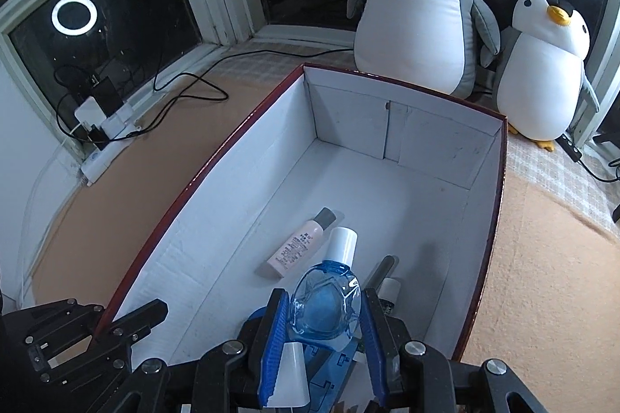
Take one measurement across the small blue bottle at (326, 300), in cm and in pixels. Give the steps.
Physical span ≈ 5.6 cm
Opposite edges: (316, 345), (344, 227)
Apparent span = √((344 - 316)² + (345 - 227)²) = 121 px
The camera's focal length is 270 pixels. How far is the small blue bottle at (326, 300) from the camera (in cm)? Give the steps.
Distance from the camera = focal length × physical span / apparent span = 270 × 5.6 / 121 = 12.5 cm
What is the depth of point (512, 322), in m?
0.19
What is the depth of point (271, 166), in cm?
25.2
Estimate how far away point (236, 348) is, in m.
0.07
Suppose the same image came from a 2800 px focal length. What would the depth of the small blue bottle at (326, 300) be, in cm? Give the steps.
Distance from the camera = focal length × physical span / apparent span = 2800 × 5.6 / 121 = 129.6 cm
